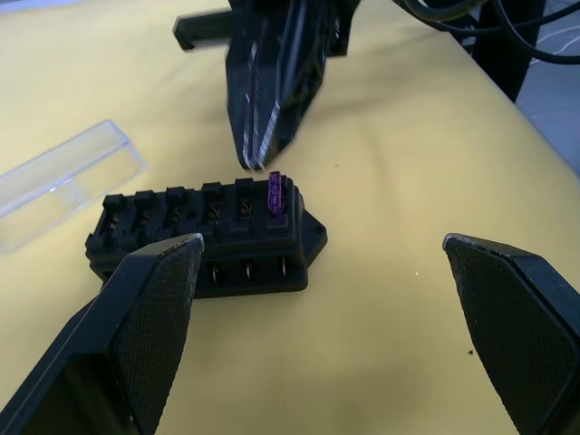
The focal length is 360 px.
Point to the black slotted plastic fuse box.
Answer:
(207,236)

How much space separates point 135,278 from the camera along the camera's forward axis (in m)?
0.068

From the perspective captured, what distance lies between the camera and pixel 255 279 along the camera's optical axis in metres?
0.153

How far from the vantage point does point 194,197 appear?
16.2cm

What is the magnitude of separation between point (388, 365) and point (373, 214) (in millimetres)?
74

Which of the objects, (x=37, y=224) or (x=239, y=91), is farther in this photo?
(x=37, y=224)

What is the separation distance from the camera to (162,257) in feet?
0.250

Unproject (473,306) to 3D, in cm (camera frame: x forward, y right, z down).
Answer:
(8.8, 4.7, 2.3)

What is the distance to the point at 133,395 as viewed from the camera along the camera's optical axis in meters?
0.063

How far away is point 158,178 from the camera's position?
0.704 ft

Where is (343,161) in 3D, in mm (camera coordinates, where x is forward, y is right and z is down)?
(200, 31, -30)

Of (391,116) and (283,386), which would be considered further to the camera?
(391,116)

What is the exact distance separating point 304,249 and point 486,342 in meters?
0.086

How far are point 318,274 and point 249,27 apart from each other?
104mm

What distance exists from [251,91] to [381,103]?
5.39 inches

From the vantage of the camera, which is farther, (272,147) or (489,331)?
(272,147)

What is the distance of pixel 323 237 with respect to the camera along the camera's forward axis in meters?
0.163

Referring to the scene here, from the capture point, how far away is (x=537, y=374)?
65 mm
